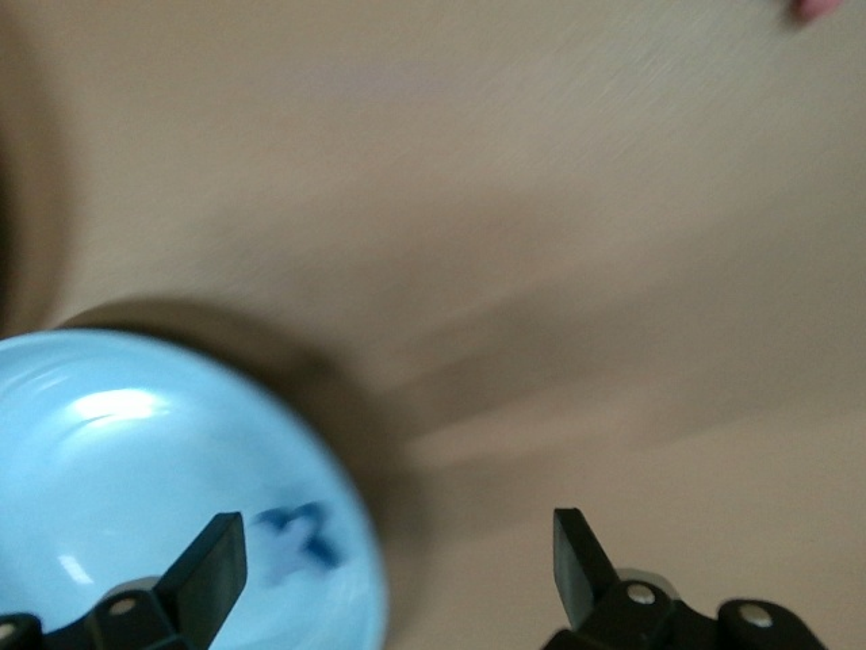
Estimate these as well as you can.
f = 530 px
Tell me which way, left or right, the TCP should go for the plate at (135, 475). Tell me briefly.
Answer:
Left, no doubt.
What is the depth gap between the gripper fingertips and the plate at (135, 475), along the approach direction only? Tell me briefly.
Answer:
Around 1.8 inches to go.
